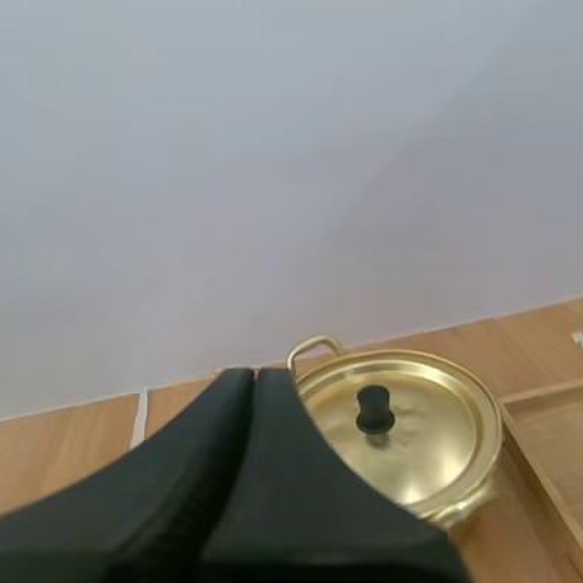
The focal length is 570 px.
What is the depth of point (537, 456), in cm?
43.3
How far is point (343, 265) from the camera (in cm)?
57.2
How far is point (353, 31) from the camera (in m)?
0.477
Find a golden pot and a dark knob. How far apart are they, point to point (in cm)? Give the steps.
Golden pot: at (405, 417), depth ~ 40.2 cm
Dark knob: at (373, 420), depth ~ 38.8 cm
Offset in the image plane ~ 2.4 cm
Depth offset = 40.2 - 38.8 = 1.4 cm
Straight-line distance = sqrt(offset in the image plane**2 + depth offset**2) = sqrt(2.4**2 + 1.4**2) = 2.8 cm
